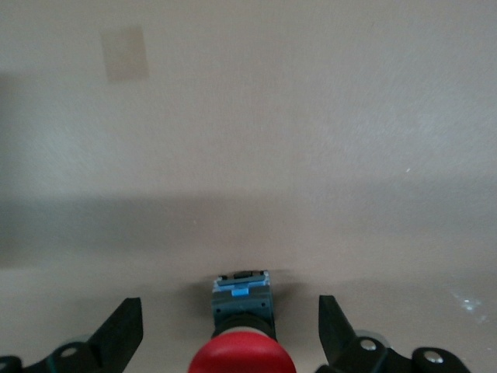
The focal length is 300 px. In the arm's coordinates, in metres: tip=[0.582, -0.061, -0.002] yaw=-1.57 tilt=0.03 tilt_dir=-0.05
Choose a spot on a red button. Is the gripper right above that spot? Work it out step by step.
Red button: at (241, 353)
Spot straight below the gripper: (232, 303)
Gap right in the picture ≈ 0.007 m
Gap up in the picture ≈ 0.007 m, ignoring height (the point only appears below the landing spot because of the viewpoint)
Picture right, in the arm's axes = (cos(yaw), sin(yaw)) = (cos(-1.57), sin(-1.57)) = (0.001, -1.000)
Picture up, in the arm's axes = (-sin(yaw), cos(yaw)) = (1.000, 0.001)
Move = gap right · picture right + gap up · picture up = 0.007 · (0.001, -1.000) + 0.007 · (1.000, 0.001) = (0.007, -0.007) m
Target = tip + move = (0.582, -0.061) + (0.007, -0.007) = (0.589, -0.068) m
Distance to move = √(0.007² + (-0.007)²) = 0.010 m
Lined up (within 0.02 m)? 0.010 < 0.02, so yes
